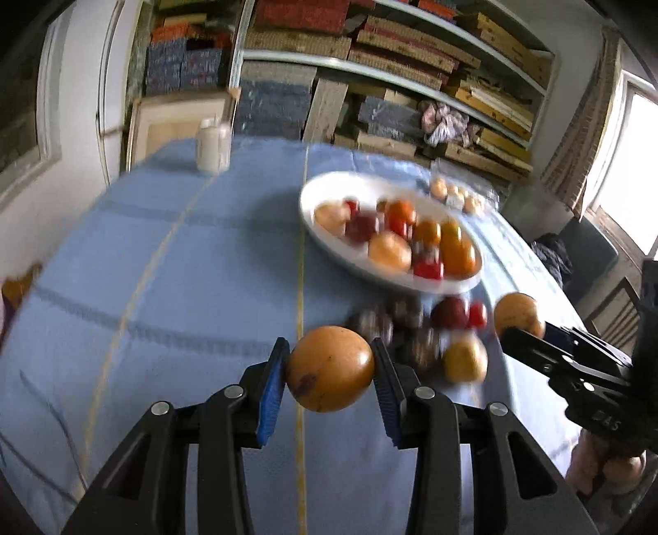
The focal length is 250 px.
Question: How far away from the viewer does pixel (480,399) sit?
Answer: 19.1 centimetres

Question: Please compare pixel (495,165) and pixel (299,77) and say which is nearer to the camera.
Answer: pixel (299,77)

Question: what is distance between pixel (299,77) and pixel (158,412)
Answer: 146.7 centimetres

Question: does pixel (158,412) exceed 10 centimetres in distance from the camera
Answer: no

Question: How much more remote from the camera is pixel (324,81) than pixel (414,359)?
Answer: 85.4 centimetres

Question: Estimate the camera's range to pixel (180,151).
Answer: 43.9 centimetres

